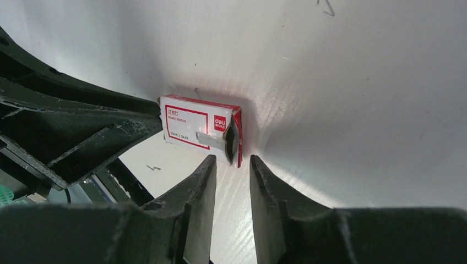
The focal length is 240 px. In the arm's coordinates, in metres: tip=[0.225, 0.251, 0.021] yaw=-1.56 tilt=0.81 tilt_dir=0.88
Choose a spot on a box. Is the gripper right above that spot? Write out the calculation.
Box: at (201, 123)
Going straight down, the gripper lands at: (239, 155)
Offset right in the image ≈ -0.027 m
Offset up in the image ≈ 0.017 m
Image right, in the arm's axes = (cos(yaw), sin(yaw)) = (cos(-1.56), sin(-1.56)) = (0.011, -1.000)
Image up, in the arm's axes = (-sin(yaw), cos(yaw)) = (1.000, 0.011)
Move = offset right × image right + offset up × image up = -0.027 × (0.011, -1.000) + 0.017 × (1.000, 0.011) = (0.017, 0.027) m
Goal = tip + move = (0.225, 0.251) + (0.017, 0.027) = (0.242, 0.278) m
Distance to move = √(0.017² + 0.027²) = 0.032 m
Lined up (within 0.02 m)? 0.032 ≥ 0.02, so no
